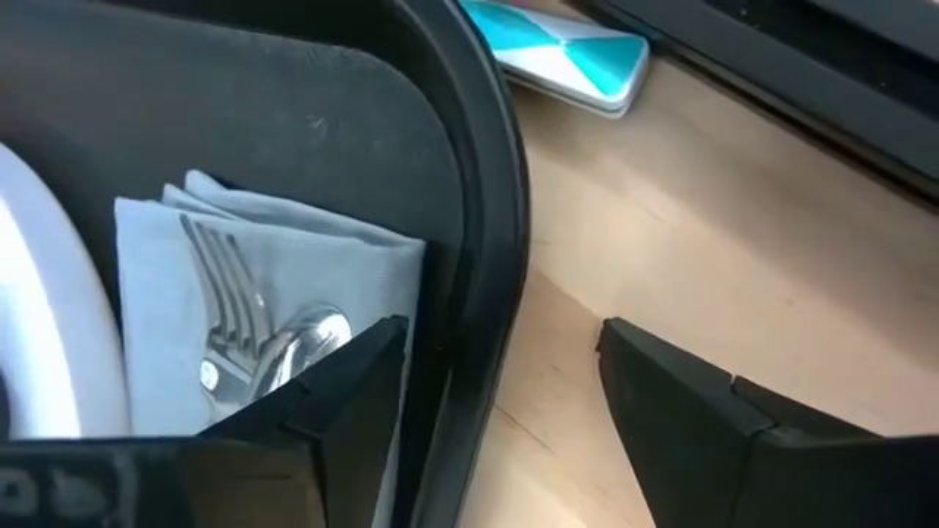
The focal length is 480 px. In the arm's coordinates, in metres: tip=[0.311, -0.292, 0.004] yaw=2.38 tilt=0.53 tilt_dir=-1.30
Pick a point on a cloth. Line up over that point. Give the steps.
Cloth: pixel (264, 279)
Where the gripper would land: (512, 341)
Gap right in the image ≈ -0.074 m
Gap up in the image ≈ 0.010 m
Image right, in the arm's axes = (cos(yaw), sin(yaw)) = (cos(2.38), sin(2.38)) = (-0.724, 0.690)
Image up, in the arm's axes = (-sin(yaw), cos(yaw)) = (-0.690, -0.724)
Move = gap right × image right + gap up × image up = -0.074 × (-0.724, 0.690) + 0.010 × (-0.690, -0.724) = (0.047, -0.058) m
Goal = tip + move = (0.311, -0.292) + (0.047, -0.058) = (0.358, -0.350) m
Distance to move = √(0.047² + (-0.058)²) = 0.075 m
Lined up before moving (within 0.02 m)? 0.075 ≥ 0.02, so no
